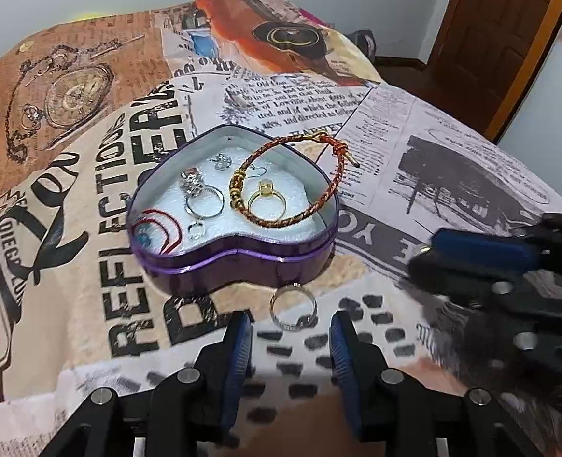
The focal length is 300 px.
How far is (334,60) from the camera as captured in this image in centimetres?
52.4

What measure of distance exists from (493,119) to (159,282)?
127.2 cm

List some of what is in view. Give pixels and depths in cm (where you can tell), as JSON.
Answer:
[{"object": "bedspread", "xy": [459, 186], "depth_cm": 19.0}, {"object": "purple heart-shaped tin", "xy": [242, 263], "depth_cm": 13.0}, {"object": "wooden door", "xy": [508, 16]}, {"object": "silver ring", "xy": [292, 307]}, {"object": "braided red-gold bracelet", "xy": [291, 180]}]

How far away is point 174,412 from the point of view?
0.060 meters

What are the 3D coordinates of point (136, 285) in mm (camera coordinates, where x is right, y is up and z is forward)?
(-72, -27, 133)

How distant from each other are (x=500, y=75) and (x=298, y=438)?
1.974 meters

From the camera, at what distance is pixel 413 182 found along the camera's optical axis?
0.191 metres

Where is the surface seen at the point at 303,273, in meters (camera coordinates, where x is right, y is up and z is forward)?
(0.010, -0.020, 0.135)

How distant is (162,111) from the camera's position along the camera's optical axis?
0.684 feet

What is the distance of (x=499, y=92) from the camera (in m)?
1.274

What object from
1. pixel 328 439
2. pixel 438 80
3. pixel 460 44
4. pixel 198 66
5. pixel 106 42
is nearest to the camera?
pixel 328 439

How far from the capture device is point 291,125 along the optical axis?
0.223 m

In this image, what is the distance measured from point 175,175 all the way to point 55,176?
152mm

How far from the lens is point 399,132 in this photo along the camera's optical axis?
22.8 cm

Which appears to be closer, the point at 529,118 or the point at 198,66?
the point at 198,66

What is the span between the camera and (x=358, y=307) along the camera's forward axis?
135 millimetres

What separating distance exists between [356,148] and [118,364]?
204 mm

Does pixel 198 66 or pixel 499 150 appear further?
pixel 198 66
